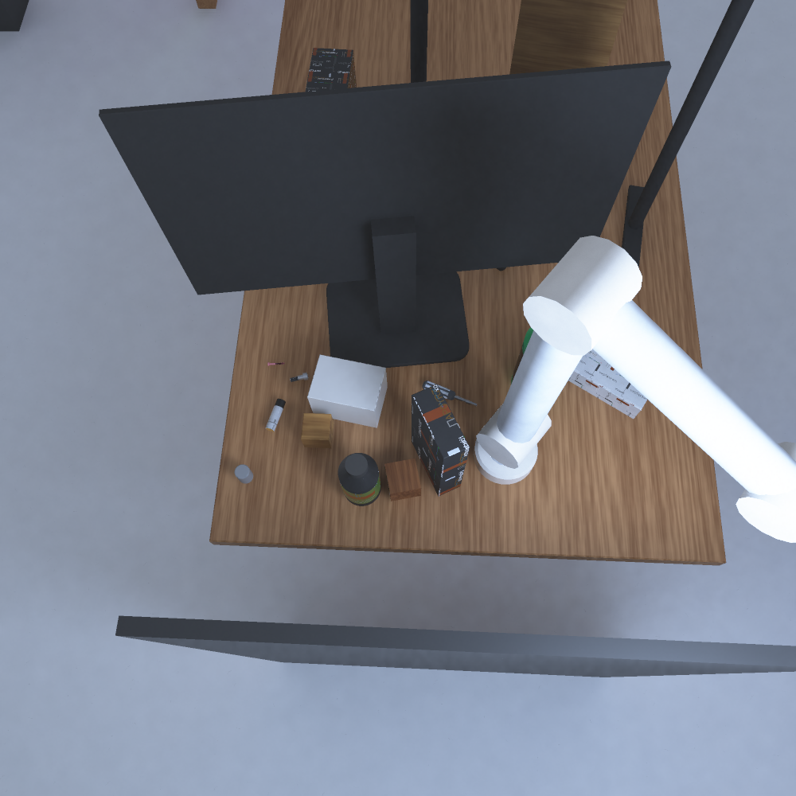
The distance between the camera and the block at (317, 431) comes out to 1050 mm.
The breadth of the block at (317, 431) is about 44 mm.
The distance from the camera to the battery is 1090 mm.
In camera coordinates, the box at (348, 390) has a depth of 1037 mm.
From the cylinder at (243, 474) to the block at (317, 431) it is 122 mm.
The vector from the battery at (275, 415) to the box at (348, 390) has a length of 131 mm.
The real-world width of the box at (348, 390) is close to 107 mm.
